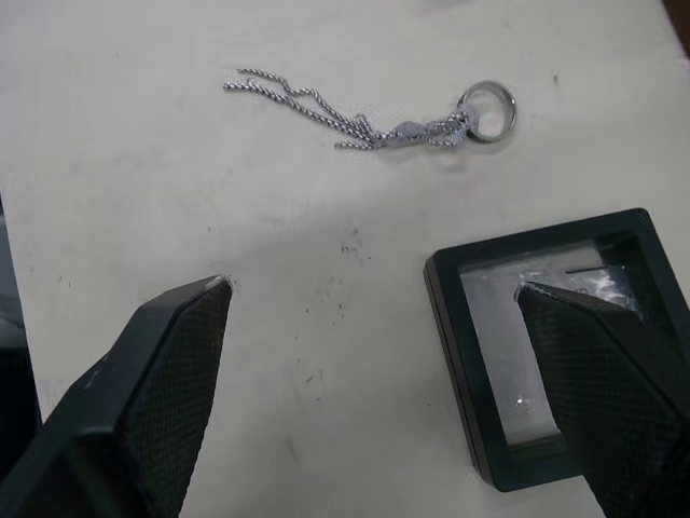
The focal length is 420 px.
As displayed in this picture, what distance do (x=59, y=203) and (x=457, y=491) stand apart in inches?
6.72

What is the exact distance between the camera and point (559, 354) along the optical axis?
86 millimetres

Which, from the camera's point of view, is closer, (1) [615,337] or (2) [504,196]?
(1) [615,337]

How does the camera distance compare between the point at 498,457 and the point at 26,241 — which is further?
the point at 26,241

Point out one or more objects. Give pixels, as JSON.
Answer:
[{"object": "chain", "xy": [373, 136]}]

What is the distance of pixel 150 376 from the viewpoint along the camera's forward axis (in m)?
0.061

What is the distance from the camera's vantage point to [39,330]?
0.475 feet

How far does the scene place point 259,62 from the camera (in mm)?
169

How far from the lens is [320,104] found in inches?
6.45

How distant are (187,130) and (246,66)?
3.5cm

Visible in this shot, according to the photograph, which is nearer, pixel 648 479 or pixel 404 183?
pixel 648 479

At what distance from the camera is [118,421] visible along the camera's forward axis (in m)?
0.054

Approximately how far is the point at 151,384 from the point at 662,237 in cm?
17.6

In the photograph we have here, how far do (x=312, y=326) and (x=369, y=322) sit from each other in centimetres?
1.9

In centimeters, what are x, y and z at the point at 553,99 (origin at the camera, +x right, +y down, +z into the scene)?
(8.3, -6.2, 16.7)

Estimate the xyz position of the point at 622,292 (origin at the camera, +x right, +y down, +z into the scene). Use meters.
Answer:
(0.094, 0.013, 0.142)

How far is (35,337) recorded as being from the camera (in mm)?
145

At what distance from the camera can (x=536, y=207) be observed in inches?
6.12
